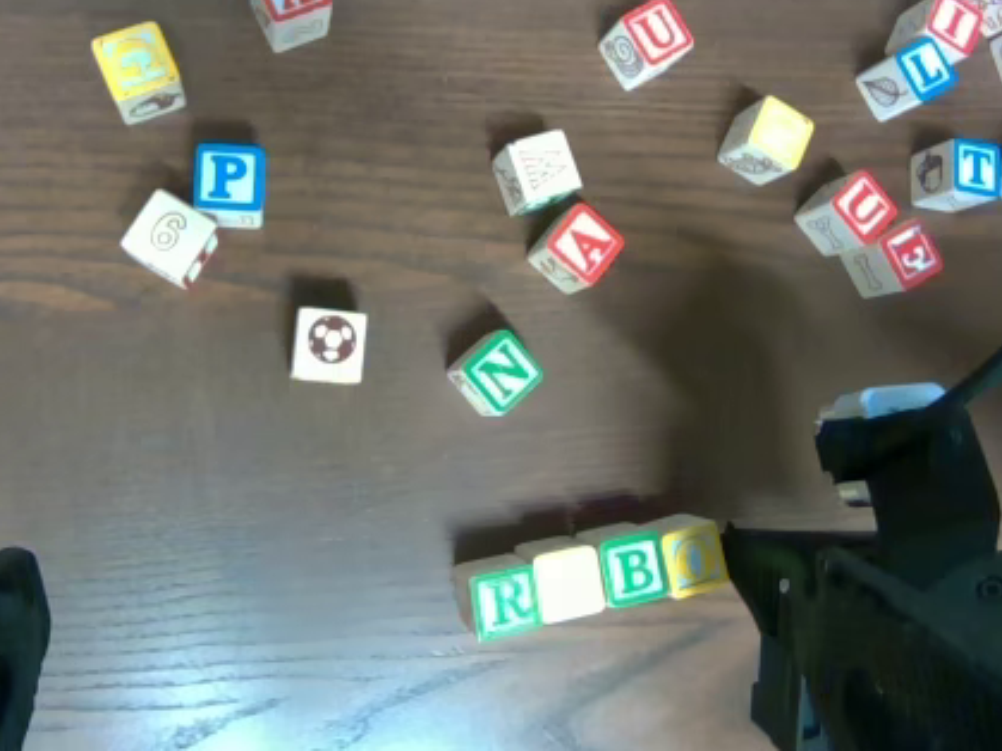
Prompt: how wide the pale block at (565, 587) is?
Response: 3.0 centimeters

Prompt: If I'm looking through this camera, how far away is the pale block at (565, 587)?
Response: 34.4 centimeters

